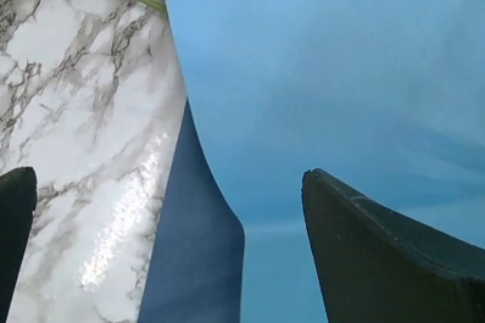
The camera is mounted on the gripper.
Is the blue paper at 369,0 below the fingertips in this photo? No.
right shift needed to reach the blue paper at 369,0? yes
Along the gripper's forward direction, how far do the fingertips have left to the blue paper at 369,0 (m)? Still 0.194m.
